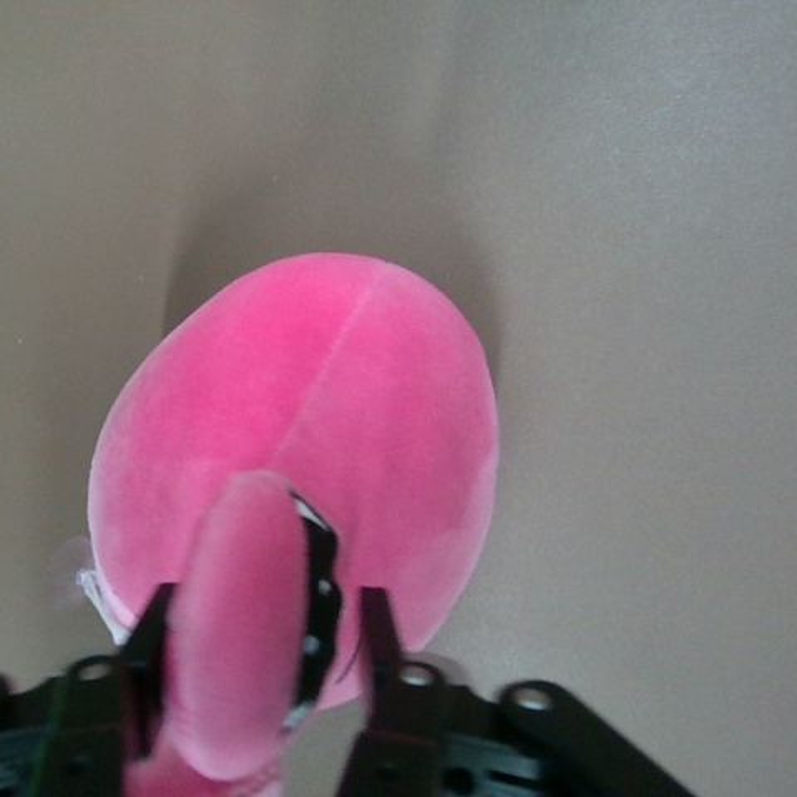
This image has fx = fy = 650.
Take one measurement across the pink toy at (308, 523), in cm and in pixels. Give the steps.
Actual span ~ 12.4 cm
Opposite edges: (92, 528), (489, 520)
Span in the image = sqrt((489 - 92)**2 + (528 - 520)**2) = 397 px
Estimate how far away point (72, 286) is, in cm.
31.5
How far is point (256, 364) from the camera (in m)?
0.187
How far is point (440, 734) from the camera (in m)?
0.097
